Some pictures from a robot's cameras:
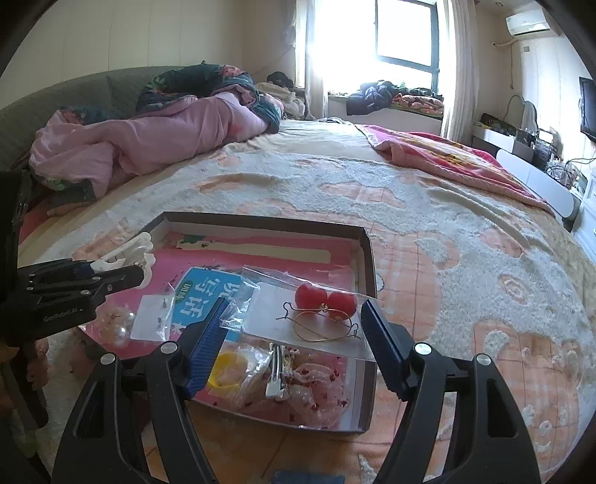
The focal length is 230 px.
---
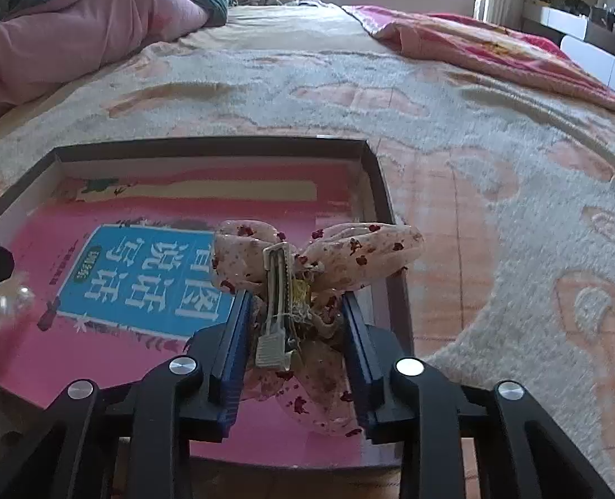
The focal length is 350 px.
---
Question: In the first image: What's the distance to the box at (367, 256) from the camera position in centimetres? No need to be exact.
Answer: 23 cm

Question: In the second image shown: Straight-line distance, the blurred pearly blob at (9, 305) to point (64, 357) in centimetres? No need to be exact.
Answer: 6 cm

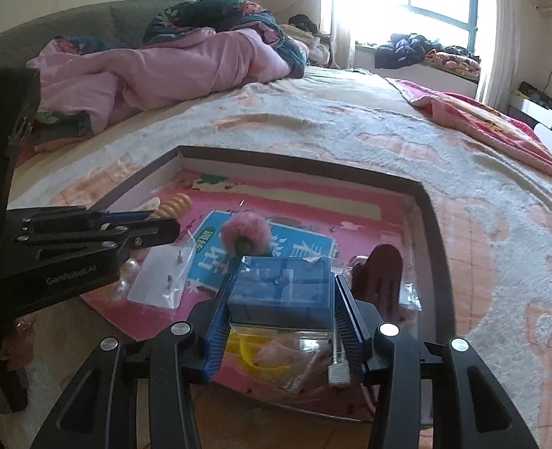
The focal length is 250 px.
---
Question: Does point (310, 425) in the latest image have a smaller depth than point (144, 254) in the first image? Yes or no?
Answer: yes

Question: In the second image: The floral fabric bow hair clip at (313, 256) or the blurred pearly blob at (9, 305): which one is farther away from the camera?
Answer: the blurred pearly blob

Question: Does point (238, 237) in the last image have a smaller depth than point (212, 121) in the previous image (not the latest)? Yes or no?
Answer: yes

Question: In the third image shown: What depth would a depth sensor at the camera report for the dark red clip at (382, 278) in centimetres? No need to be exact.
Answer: 13 cm

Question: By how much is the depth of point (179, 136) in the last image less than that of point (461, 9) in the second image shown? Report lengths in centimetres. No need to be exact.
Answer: 153 cm

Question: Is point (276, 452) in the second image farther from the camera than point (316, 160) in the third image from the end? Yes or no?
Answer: no

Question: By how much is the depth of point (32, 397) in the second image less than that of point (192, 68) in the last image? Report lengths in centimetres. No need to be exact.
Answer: 46 cm

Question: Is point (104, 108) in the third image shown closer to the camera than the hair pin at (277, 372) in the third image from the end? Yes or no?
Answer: no

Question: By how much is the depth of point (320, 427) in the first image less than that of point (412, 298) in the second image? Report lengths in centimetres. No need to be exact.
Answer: 9 cm

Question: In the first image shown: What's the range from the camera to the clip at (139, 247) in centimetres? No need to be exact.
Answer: 18 cm

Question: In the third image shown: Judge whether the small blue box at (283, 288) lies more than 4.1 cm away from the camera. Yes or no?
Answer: yes

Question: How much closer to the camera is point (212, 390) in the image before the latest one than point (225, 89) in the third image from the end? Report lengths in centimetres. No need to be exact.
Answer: 79 cm

